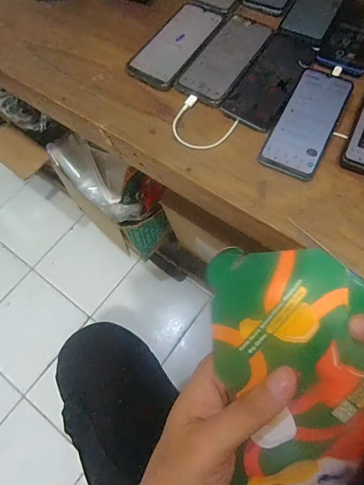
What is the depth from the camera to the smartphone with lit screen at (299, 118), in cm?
44.3
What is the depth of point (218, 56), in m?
0.493
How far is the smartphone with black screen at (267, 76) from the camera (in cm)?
47.5
